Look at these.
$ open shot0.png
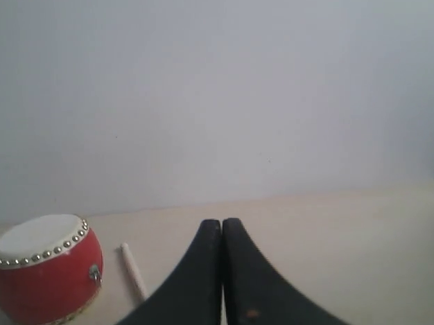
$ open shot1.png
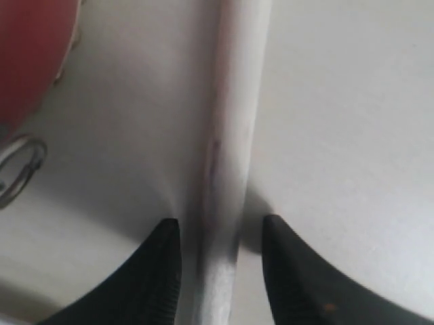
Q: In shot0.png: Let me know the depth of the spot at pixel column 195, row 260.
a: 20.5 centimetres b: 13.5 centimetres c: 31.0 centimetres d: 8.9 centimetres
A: d
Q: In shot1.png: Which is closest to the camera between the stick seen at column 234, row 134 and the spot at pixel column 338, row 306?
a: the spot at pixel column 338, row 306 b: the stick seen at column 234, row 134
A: a
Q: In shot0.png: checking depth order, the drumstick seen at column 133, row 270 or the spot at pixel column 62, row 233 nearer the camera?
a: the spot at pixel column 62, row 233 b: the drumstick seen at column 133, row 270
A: a
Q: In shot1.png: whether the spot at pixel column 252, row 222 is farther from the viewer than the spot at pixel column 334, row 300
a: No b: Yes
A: b
